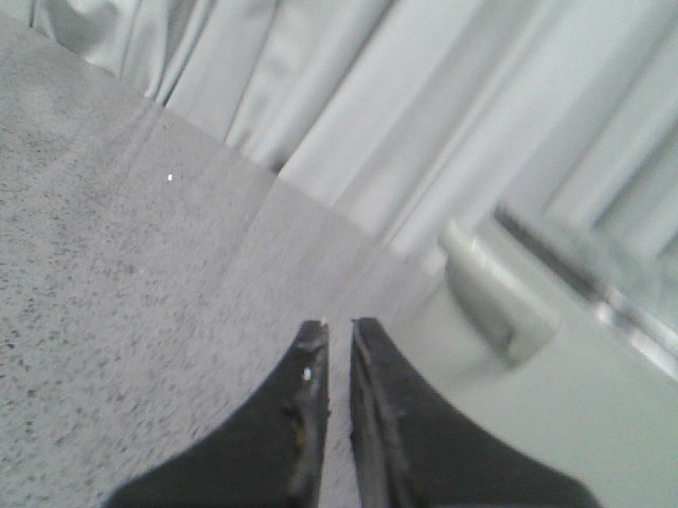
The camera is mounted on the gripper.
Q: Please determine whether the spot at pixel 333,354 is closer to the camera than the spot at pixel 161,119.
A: Yes.
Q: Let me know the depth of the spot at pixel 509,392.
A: Around 220 mm.
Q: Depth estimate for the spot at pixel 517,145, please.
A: Around 658 mm.
